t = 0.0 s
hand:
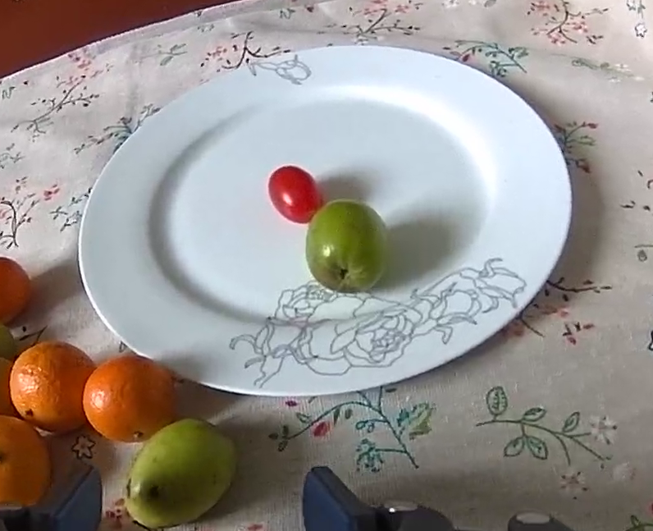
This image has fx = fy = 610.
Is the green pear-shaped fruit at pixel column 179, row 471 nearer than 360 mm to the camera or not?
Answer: Yes
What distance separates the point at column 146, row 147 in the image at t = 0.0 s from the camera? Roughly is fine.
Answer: 285 mm
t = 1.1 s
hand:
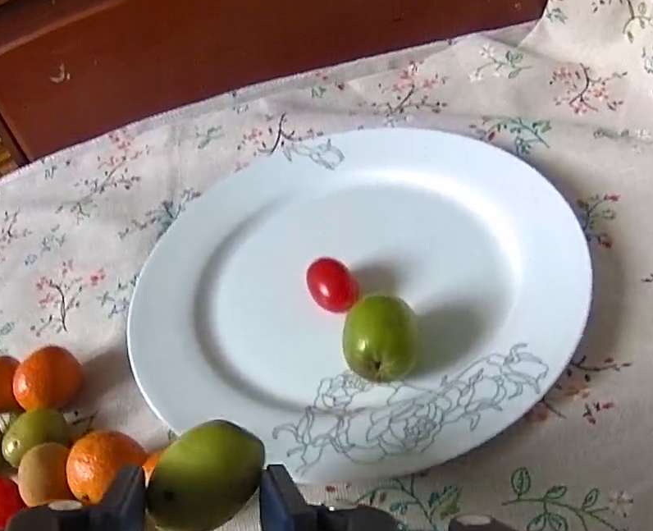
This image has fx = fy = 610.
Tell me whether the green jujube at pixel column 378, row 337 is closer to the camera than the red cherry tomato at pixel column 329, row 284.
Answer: Yes
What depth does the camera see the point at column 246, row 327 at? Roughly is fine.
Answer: 264 mm
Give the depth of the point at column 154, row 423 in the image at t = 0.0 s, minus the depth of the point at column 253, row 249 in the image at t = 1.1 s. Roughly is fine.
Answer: -120 mm
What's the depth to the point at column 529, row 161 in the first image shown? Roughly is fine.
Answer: 241 mm
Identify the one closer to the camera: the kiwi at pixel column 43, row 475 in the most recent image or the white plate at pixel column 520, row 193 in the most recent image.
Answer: The kiwi
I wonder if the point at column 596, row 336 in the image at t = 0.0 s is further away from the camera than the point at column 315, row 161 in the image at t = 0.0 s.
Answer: No
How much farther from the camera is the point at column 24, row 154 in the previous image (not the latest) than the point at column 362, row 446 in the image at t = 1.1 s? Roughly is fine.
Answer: 131 mm
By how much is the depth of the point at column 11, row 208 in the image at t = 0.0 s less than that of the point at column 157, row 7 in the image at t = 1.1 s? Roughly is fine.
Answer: 63 mm
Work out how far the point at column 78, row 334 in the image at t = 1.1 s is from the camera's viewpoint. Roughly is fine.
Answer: 288 mm
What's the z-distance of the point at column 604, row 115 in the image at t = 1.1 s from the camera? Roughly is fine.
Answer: 328 mm
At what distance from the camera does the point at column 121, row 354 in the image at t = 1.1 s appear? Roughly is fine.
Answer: 270 mm
